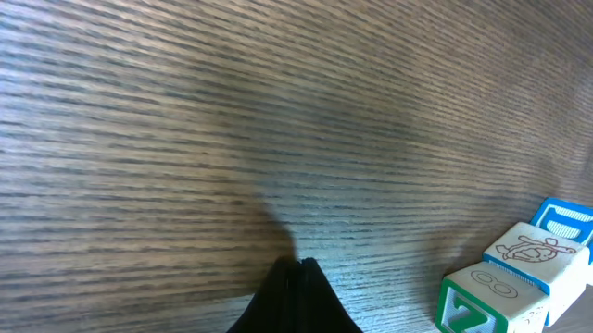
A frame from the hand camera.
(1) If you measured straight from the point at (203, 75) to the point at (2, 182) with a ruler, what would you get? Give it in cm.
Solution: Somewhere around 5 cm.
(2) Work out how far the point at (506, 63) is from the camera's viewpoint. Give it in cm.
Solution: 12 cm from the camera.
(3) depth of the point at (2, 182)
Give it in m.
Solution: That's 0.06 m.
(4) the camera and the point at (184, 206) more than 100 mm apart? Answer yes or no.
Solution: no
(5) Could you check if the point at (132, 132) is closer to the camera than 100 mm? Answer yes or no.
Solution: yes
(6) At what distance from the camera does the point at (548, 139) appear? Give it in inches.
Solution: About 6 in.
